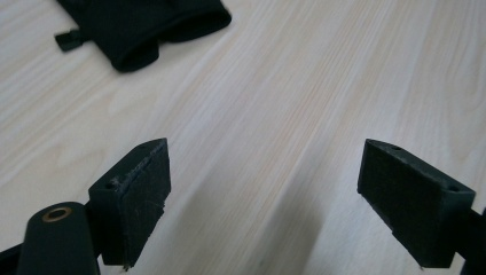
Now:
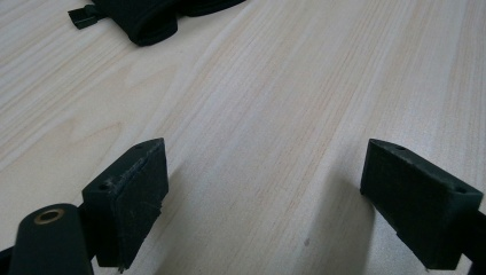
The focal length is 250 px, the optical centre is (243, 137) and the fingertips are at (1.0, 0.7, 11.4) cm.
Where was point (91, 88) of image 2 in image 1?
[75, 115]
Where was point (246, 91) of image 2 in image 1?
[224, 116]
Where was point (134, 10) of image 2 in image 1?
[121, 40]
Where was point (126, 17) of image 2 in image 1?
[113, 46]
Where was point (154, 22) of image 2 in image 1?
[136, 50]
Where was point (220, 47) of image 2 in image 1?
[198, 76]
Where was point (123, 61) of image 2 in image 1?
[106, 88]
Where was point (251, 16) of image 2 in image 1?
[228, 45]
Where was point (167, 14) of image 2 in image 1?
[150, 43]
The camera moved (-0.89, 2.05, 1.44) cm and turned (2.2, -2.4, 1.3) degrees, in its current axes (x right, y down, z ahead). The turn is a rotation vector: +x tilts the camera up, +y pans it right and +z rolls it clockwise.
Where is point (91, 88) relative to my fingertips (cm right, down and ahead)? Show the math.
In image 1: (75, 115)
Lens distortion: small
With the camera's turn undone = (75, 115) rotated by (-2.2, 2.4, -1.3) degrees = (90, 129)
Disparity in y = 129 - 88 = 41 px
Pixels from centre = 129 - 137 = -8 px
Depth = (focal length × move down - pixels from centre × move ahead) / disparity = (250 × 2.05 - (-8) × 1.44) / 41 = (512.5 - (-11.52)) / 41 = 524.02 / 41 = 12.8 cm
Right of the camera = (x - centre x) × depth / focal length = (91 - 243) × 12.8 / 250 = -7.8 cm
Down from the camera = (y - centre y) × depth / focal length = (88 - 137) × 12.8 / 250 = -2.5 cm
Offset = (right, down, depth) - fingertips = (-7.8, -2.5, 12.8) - (1.0, 0.7, 11.4) = (-8.8, -3.2, 1.4) cm
Between the fingers? no
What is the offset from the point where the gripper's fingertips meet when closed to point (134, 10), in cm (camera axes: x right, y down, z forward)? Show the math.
In image 1: (121, 40)
Lens distortion: small
With the camera's turn undone = (121, 40) rotated by (-2.2, 2.4, -1.3) degrees = (133, 55)
Disparity in y = 55 - 10 = 45 px
Pixels from centre = 55 - 137 = -82 px
Depth = (focal length × move down - pixels from centre × move ahead) / disparity = (250 × 2.05 - (-82) × 1.44) / 45 = (512.5 - (-118.08)) / 45 = 630.58 / 45 = 14.0 cm
Right of the camera = (x - centre x) × depth / focal length = (134 - 243) × 14.0 / 250 = -6.1 cm
Down from the camera = (y - centre y) × depth / focal length = (10 - 137) × 14.0 / 250 = -7.1 cm
Offset = (right, down, depth) - fingertips = (-6.1, -7.1, 14.0) - (1.0, 0.7, 11.4) = (-7.1, -7.8, 2.6) cm
Between the fingers? no
